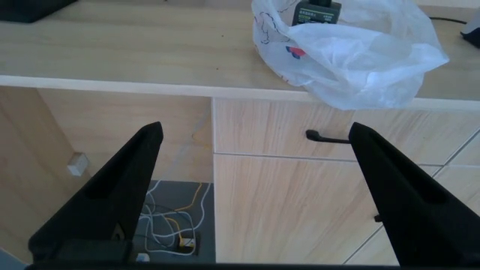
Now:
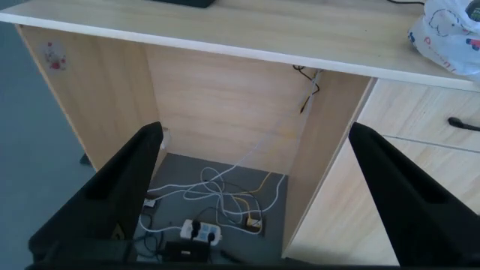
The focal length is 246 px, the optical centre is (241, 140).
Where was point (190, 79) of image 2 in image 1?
[87, 98]
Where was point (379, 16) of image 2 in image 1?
[246, 17]
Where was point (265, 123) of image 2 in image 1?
[183, 135]
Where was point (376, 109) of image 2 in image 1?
[225, 130]
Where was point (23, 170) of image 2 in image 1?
out of view
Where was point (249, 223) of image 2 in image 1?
[181, 243]
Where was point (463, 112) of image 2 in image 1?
[316, 123]
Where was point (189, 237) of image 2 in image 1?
out of view
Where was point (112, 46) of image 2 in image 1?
out of view
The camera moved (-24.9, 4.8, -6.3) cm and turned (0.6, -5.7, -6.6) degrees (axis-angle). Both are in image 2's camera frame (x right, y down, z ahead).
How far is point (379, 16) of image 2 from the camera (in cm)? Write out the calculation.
Same point in image 1: (246, 17)
Lens distortion: small
Without the rotation = (246, 17) rotated by (-0.6, 5.7, 6.6) degrees = (285, 22)
Shift in x = 285 - 379 = -94 px
Pixels from centre = 285 - 241 = 44 px
Depth = (focal length * move right - pixels from centre * move ahead) / shift = (246 * (-24.9) - 44 * (-6.3)) / (-94) = (-6125.4 - (-277.2)) / (-94) = -5848.2 / (-94) = 62.2 cm
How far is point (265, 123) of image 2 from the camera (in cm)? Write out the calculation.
Same point in image 1: (183, 135)
Lens distortion: small
Without the rotation = (183, 135) rotated by (-0.6, 5.7, 6.6) degrees = (209, 133)
Shift in x = 209 - 265 = -56 px
Pixels from centre = 209 - 241 = -32 px
Depth = (focal length * move right - pixels from centre * move ahead) / shift = (246 * (-24.9) - (-32) * (-6.3)) / (-56) = (-6125.4 - 201.6) / (-56) = -6327 / (-56) = 113.0 cm
